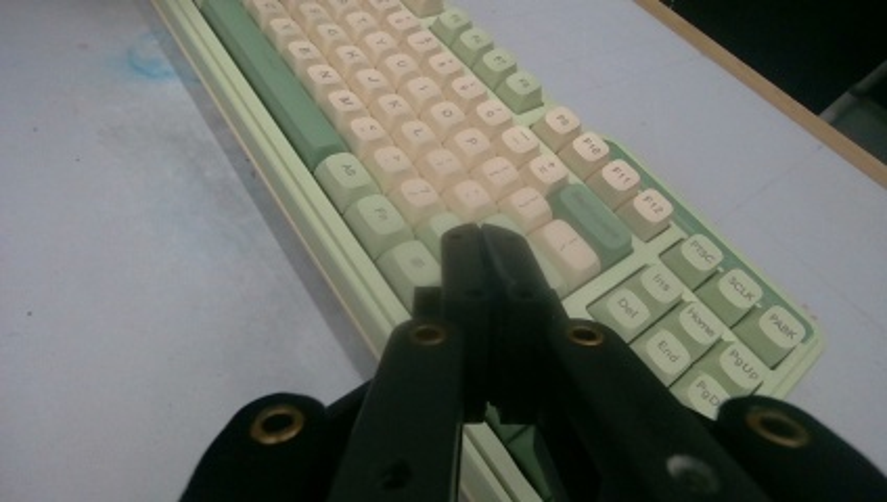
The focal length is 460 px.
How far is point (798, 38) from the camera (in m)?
1.366
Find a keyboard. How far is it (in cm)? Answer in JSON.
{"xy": [411, 139], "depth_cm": 18.9}
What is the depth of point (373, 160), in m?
0.179
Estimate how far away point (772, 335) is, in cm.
16.5
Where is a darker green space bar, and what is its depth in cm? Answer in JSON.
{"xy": [300, 120], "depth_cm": 18.4}
